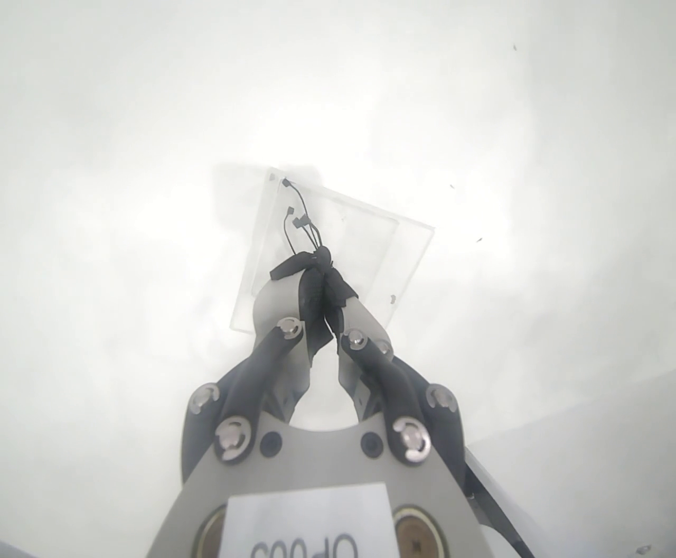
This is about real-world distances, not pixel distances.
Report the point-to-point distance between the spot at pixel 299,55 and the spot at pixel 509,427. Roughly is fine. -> about 38 centimetres
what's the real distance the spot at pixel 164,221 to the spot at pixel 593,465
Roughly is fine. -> about 57 centimetres
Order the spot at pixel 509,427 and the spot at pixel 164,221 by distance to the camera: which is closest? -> the spot at pixel 164,221
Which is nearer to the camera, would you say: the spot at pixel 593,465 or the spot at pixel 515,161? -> the spot at pixel 515,161
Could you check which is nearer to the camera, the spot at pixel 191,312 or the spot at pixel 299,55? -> the spot at pixel 299,55
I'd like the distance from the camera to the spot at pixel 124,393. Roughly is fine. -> about 20 centimetres
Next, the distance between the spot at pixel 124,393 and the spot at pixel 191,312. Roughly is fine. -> about 10 centimetres
